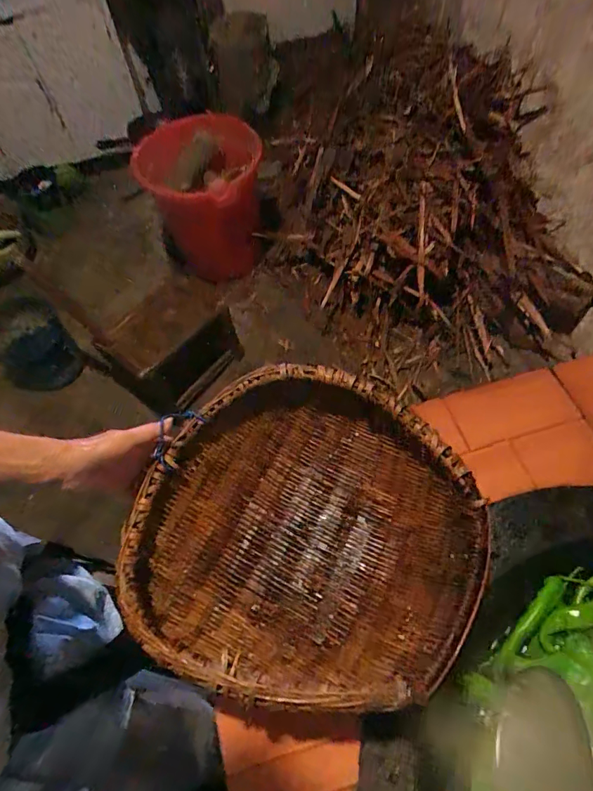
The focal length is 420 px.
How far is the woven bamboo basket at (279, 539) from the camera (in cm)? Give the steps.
Edges: (120, 537), (490, 537)
True span ≈ 44.3 cm
Span in the image = 490 − 120 = 370 px
Depth = focal length × true span ÷ span in the image = 420 × 44.3 ÷ 370 = 50.3 cm
